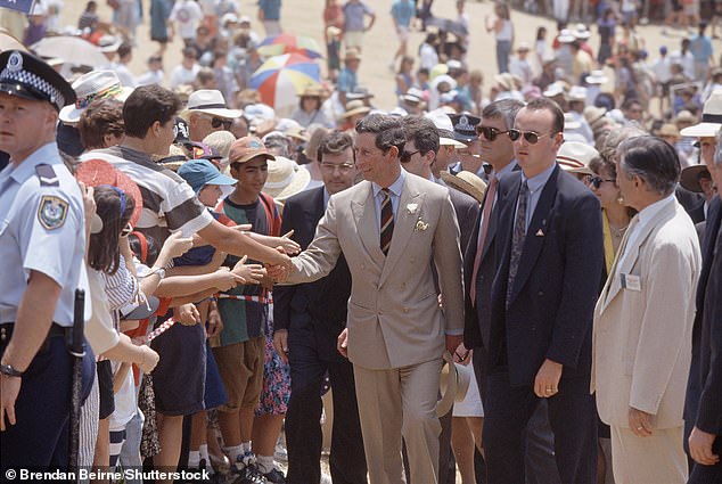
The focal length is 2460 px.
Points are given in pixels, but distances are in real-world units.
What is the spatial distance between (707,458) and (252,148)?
6.96 metres

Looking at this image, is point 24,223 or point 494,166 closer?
point 24,223

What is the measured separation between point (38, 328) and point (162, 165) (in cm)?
481

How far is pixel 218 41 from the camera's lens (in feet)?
170

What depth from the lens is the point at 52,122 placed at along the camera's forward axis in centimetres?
922

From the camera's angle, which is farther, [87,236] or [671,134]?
[671,134]

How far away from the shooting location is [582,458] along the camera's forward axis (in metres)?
12.8

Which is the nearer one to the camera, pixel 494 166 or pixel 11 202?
pixel 11 202

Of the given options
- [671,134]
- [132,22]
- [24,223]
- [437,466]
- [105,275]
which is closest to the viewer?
[24,223]

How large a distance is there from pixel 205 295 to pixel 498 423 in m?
1.74

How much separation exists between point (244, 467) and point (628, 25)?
2373 inches

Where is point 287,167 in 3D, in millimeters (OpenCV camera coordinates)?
(-560, -565, 18766)

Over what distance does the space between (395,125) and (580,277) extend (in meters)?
2.00

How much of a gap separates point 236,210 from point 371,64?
52.7 metres

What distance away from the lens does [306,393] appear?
1497cm

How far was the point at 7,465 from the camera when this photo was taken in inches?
352

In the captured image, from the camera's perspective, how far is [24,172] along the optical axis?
350 inches

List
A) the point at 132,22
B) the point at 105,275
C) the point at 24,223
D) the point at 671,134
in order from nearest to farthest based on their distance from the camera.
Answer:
the point at 24,223 → the point at 105,275 → the point at 671,134 → the point at 132,22

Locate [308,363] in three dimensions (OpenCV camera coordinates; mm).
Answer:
(-324, 745, 15039)

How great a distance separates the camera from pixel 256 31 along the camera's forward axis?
226 ft

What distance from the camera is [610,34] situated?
235 ft

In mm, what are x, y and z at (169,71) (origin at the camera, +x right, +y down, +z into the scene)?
(-4362, -3883, 55906)

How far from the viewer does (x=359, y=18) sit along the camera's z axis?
198ft
